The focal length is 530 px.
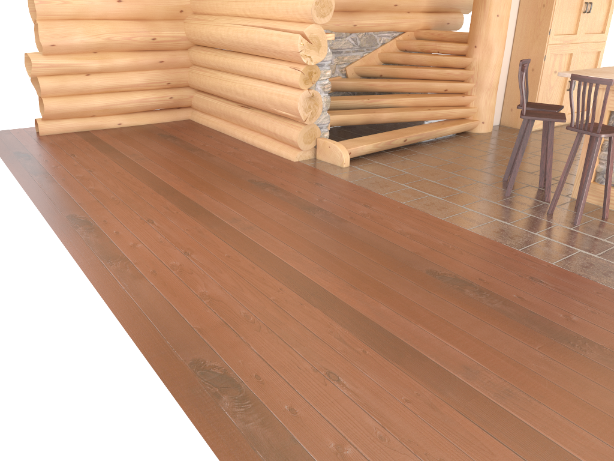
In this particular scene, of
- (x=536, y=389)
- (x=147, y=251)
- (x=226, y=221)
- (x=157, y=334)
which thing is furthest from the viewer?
(x=226, y=221)

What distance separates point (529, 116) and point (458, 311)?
8.91 ft

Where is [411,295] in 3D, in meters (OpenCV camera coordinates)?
(0.72, 0.45, 3.71)

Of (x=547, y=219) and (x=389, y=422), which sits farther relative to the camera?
(x=547, y=219)

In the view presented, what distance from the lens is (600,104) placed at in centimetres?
521

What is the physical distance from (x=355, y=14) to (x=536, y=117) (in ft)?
12.6

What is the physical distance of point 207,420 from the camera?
101 inches

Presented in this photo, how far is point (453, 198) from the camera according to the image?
5.56 m

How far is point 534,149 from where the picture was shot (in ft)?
24.6

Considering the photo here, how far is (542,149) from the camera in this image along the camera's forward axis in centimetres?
584

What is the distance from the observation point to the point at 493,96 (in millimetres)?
8276

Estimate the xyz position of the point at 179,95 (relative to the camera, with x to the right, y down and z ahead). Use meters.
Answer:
(-2.08, -2.21, 8.69)

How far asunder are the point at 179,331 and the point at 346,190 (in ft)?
9.66

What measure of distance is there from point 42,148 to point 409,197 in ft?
16.1

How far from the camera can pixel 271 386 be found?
281 centimetres

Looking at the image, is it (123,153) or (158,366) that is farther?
(123,153)

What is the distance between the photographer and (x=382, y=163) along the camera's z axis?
6.71 m

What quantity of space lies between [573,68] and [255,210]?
648 cm

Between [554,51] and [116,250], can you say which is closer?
[116,250]

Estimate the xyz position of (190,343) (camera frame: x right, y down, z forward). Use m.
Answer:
(-0.69, 0.67, 3.14)

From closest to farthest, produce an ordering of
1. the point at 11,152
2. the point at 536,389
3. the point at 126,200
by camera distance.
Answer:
the point at 536,389 < the point at 126,200 < the point at 11,152

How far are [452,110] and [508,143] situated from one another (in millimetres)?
958

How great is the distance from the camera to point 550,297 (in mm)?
3718
